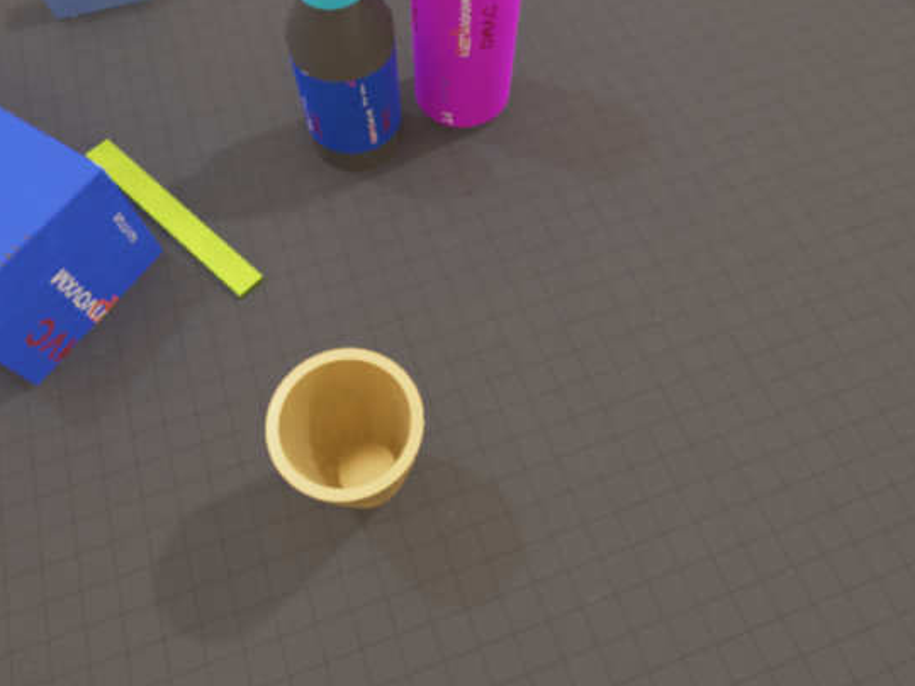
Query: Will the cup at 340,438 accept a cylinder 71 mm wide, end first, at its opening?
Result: No
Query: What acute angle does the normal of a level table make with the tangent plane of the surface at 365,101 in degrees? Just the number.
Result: 0
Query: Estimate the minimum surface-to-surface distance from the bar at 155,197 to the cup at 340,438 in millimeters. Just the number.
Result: 89
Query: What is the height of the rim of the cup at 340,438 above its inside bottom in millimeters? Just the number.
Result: 72
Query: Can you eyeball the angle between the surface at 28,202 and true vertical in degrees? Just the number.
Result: 90
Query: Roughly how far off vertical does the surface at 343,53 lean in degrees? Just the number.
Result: 29
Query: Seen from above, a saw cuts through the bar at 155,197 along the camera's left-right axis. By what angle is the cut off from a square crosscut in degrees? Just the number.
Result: 51
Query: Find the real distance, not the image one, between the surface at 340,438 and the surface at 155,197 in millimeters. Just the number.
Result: 171
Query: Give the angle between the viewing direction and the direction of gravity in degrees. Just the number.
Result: 24
